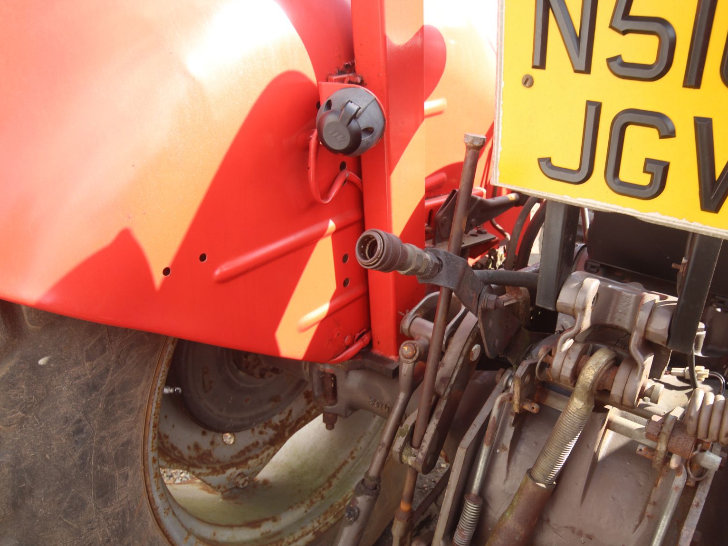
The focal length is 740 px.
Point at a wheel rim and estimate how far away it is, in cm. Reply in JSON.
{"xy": [266, 497], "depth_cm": 101.9}
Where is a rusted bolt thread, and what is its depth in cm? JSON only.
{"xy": [571, 419], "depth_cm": 70.4}
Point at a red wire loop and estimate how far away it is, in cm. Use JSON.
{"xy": [337, 180], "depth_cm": 78.8}
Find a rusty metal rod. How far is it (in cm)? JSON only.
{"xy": [434, 349], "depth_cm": 80.3}
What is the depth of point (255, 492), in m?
1.027
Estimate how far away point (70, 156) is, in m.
0.574
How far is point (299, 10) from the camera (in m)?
0.734
